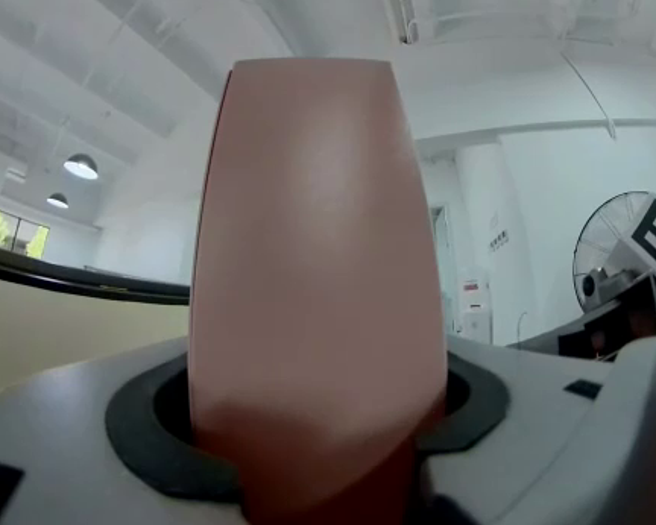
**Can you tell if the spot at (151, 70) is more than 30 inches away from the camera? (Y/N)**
Y

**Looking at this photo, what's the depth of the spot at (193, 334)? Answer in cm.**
6.5 centimetres

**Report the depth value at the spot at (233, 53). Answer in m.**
1.883 metres

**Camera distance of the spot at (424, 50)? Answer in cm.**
152.8 centimetres

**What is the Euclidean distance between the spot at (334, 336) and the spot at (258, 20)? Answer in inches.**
108.4 inches

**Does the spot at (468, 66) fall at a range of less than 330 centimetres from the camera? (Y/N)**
Y

